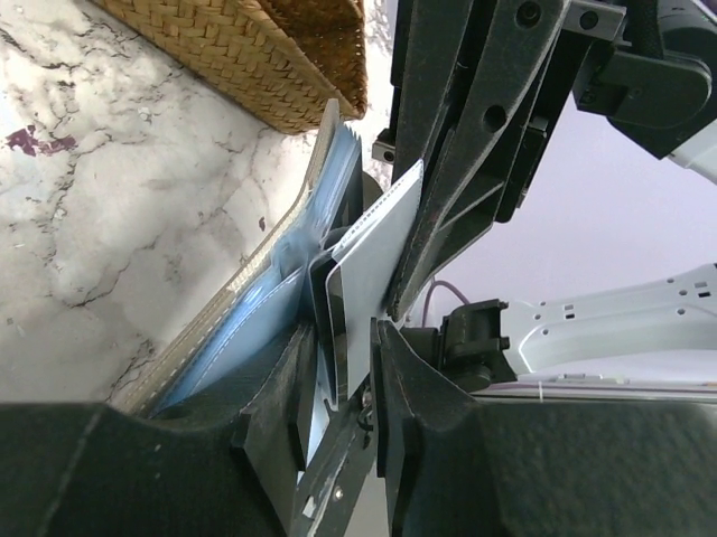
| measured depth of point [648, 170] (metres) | 0.627 |
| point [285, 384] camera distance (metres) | 0.100 |
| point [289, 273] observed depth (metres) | 0.121 |
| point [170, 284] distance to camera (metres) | 0.216 |
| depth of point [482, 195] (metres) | 0.186 |
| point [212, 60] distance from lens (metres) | 0.215 |
